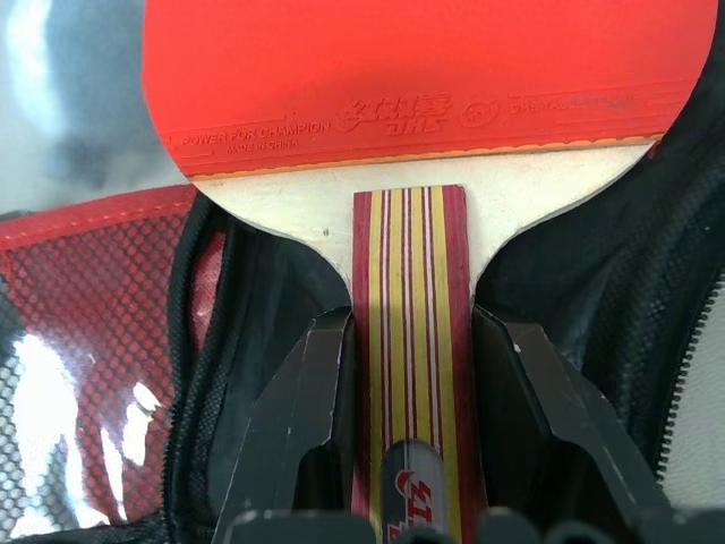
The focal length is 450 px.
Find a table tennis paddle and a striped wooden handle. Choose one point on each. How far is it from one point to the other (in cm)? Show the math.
Table tennis paddle: at (325, 101), depth ≈ 10.5 cm
Striped wooden handle: at (419, 467), depth ≈ 8.0 cm
Offset across the image ≈ 7.8 cm
Depth offset = 10.5 - 8.0 = 2.5 cm
Straight-line distance = sqrt(offset across the image^2 + depth offset^2) = sqrt(7.8^2 + 2.5^2) = 8.2 cm
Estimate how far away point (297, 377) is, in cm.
6.9
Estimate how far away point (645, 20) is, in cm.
9.3
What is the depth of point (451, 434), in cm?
8.2
